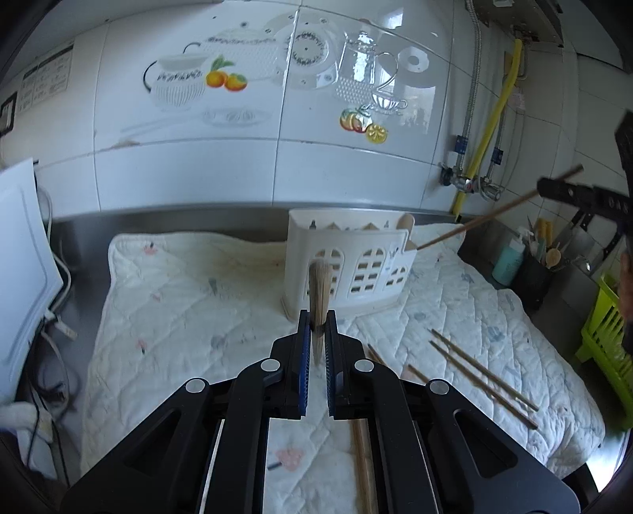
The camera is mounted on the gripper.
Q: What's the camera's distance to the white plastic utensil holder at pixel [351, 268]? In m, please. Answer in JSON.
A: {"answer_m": 0.31}
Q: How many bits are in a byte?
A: Eight bits
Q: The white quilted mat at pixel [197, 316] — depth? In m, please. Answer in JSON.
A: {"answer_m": 0.30}
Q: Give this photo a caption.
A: Gripper over chopsticks on a kitchen counter
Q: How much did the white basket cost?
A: I can't tell its price from the photo.
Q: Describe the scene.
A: A black gripper reaches over a counter covered with a pale quilted cloth, where several chopsticks lie near a white slotted plastic basket. Behind it is a white tiled wall with pictures of dishes and fruit, plus a yellow pipe and metal hoses. A green basket and some utensils are on the right.
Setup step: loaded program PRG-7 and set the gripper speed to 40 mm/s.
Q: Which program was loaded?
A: PRG-7
